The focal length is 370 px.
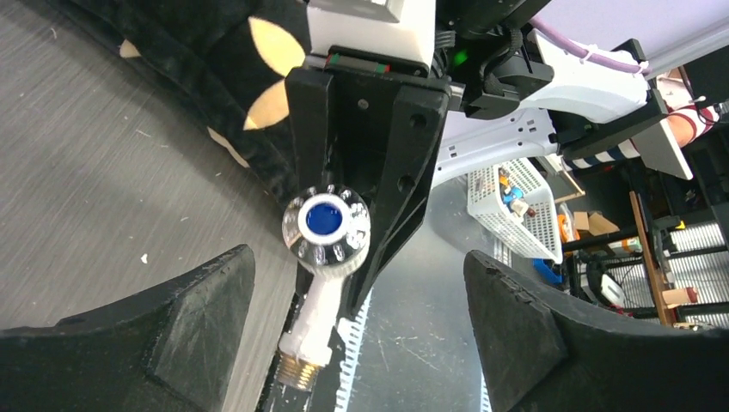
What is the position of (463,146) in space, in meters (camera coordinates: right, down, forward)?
(0.138, -0.086, 0.516)

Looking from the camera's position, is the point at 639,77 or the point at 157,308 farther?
the point at 639,77

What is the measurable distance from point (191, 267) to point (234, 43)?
0.858 feet

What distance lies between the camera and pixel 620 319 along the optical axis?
0.076 m

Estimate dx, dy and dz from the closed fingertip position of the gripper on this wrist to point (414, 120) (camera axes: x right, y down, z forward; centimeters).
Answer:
(2.5, -5.7, 1.5)

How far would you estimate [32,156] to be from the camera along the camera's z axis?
36.5cm

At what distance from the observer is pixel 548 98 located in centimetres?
33.2

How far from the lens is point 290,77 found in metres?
0.169

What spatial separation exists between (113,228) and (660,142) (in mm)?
1145

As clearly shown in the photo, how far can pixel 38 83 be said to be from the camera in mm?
386

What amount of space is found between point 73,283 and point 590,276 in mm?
3901

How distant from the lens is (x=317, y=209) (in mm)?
160

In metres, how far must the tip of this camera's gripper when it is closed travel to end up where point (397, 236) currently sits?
0.082

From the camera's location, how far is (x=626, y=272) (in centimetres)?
339.3

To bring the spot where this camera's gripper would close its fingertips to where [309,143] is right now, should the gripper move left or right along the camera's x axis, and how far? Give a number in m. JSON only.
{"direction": "left", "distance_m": 0.025}

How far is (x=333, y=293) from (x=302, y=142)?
80mm

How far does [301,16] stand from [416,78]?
0.322m

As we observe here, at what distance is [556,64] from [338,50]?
0.711ft

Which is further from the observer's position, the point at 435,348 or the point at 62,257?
the point at 435,348

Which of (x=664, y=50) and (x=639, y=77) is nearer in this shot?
(x=639, y=77)

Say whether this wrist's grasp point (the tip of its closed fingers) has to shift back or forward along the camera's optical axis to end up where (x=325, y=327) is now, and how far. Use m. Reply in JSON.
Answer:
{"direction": "forward", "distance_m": 0.040}

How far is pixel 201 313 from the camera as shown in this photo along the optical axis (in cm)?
10.0

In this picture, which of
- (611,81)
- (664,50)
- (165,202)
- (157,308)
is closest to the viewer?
(157,308)

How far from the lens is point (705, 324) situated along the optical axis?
9.022 feet

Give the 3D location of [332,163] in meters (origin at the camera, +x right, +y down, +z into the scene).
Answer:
(-0.017, -0.024, 0.198)

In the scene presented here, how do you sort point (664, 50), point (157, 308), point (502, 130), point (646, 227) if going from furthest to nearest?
1. point (646, 227)
2. point (664, 50)
3. point (502, 130)
4. point (157, 308)

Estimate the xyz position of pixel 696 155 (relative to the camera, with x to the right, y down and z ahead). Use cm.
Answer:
(328.3, -51.9, 362.4)
